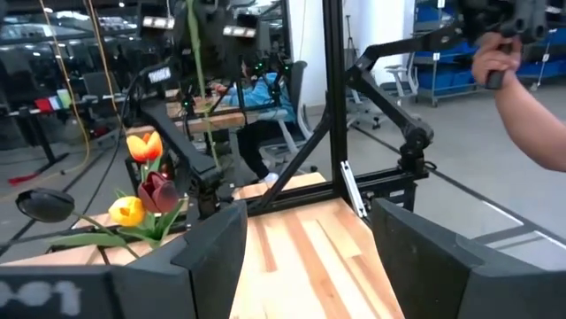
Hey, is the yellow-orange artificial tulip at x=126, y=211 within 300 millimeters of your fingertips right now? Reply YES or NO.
YES.

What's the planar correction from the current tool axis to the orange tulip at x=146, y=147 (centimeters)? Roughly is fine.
Left by 22 centimeters and down by 7 centimeters.

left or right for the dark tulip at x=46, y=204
Left.

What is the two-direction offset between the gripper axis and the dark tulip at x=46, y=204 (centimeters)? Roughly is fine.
Left by 25 centimeters and down by 8 centimeters.

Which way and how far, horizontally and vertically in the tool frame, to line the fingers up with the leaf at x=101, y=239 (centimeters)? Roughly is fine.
Left by 24 centimeters and down by 15 centimeters.

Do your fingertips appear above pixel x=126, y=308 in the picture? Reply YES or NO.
YES.

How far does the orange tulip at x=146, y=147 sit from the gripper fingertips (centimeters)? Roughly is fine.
39 centimeters.

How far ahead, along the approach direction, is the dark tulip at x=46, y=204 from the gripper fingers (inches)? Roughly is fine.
6 inches.

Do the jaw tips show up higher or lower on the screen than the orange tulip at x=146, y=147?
Lower.

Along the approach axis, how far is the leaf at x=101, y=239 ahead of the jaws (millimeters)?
198 millimeters.

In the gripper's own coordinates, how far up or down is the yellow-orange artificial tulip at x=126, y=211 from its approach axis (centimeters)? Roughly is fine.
Down by 9 centimeters.

